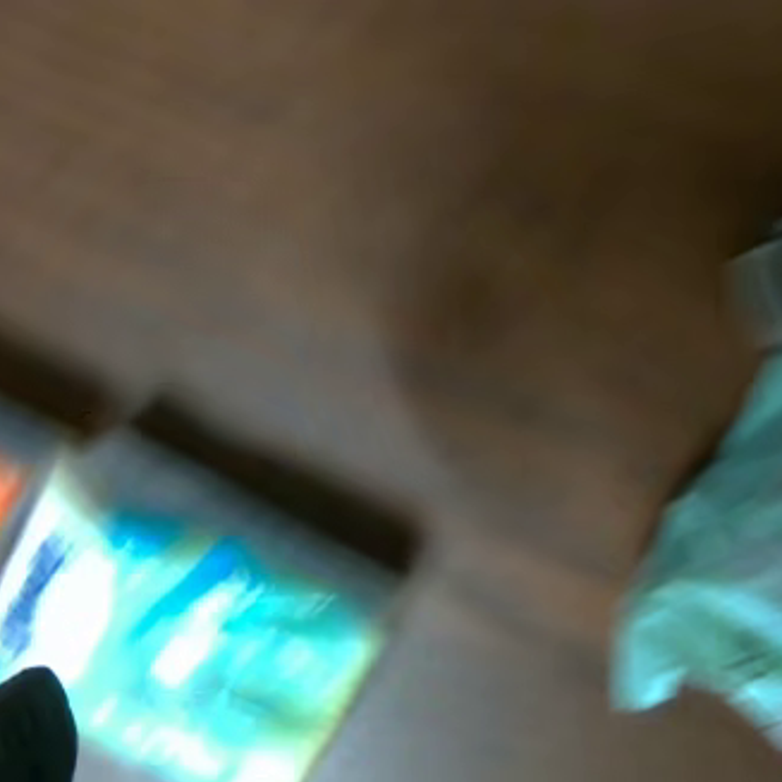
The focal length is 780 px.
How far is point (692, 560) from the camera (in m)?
0.15
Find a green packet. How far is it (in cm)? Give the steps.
Pixel: (204, 646)
Opposite edges: (8, 561), (336, 723)
Apparent size = √((336 − 8)² + (723 − 561)²) = 366 px
Physical size ≈ 7.0 cm
Depth = focal length × physical size ÷ apparent size = 780 × 7.0 ÷ 366 = 14.9 cm
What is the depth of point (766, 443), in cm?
15.7
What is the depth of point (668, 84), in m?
0.16
